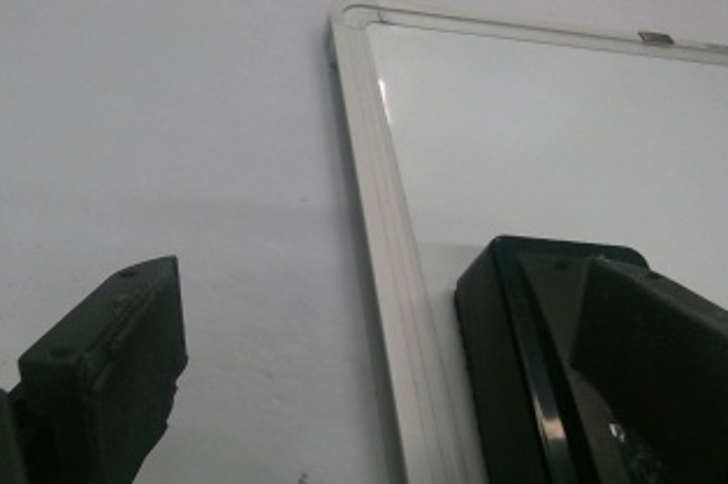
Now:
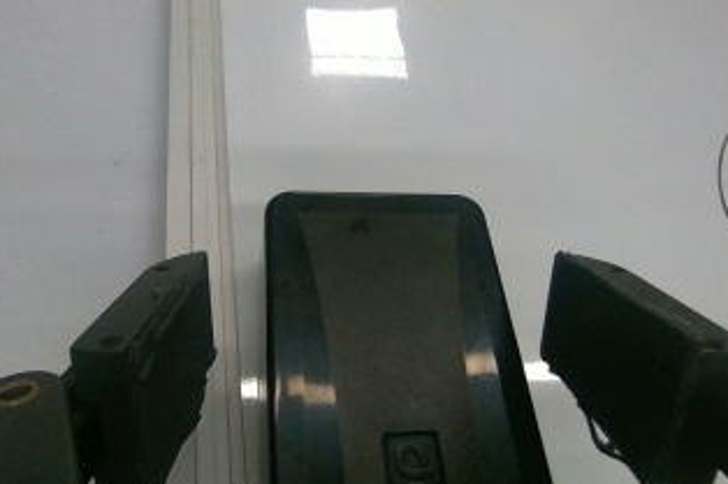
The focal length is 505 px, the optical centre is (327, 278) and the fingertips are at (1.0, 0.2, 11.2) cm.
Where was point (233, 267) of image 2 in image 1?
[426, 293]
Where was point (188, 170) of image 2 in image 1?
[379, 211]
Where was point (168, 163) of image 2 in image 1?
[362, 205]
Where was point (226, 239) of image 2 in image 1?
[415, 270]
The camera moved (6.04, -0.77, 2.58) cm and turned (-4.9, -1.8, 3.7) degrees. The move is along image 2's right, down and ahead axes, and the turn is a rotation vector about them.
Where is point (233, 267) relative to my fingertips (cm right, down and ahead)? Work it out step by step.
In image 1: (426, 293)
Lens distortion: small
Corrected for the turn = (426, 293) rotated by (4.9, 1.8, -3.7) degrees = (442, 243)
Disparity in x = 442 - 233 = 209 px
Pixels from centre = 442 - 327 = 115 px
Depth = (focal length · move right - pixels from centre · move ahead) / disparity = (505 · 6.04 - 115 · 2.58) / 209 = (3050.2 - 296.7) / 209 = 2753.5 / 209 = 13.2 cm
Right of the camera = (x - centre x) · depth / focal length = (233 - 327) · 13.2 / 505 = -2.5 cm
Down from the camera = (y - centre y) · depth / focal length = (267 - 278) · 13.2 / 505 = -0.3 cm
From the fingertips = (right, down, depth) - fingertips = (-2.5, -0.3, 13.2) - (1.0, 0.2, 11.2) = (-3.5, -0.5, 2.0) cm
Would the fingertips close on that exact spot? no
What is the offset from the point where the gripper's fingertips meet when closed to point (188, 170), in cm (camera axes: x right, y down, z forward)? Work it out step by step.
In image 1: (379, 211)
Lens distortion: small
Corrected for the turn = (379, 211) rotated by (4.9, 1.8, -3.7) degrees = (390, 162)
Disparity in x = 390 - 188 = 202 px
Pixels from centre = 390 - 327 = 63 px
Depth = (focal length · move right - pixels from centre · move ahead) / disparity = (505 · 6.04 - 63 · 2.58) / 202 = (3050.2 - 162.54) / 202 = 2887.66 / 202 = 14.3 cm
Right of the camera = (x - centre x) · depth / focal length = (188 - 327) · 14.3 / 505 = -3.9 cm
Down from the camera = (y - centre y) · depth / focal length = (170 - 278) · 14.3 / 505 = -3.1 cm
From the fingertips = (right, down, depth) - fingertips = (-3.9, -3.1, 14.3) - (1.0, 0.2, 11.2) = (-4.9, -3.3, 3.1) cm
Would the fingertips close on that exact spot? no
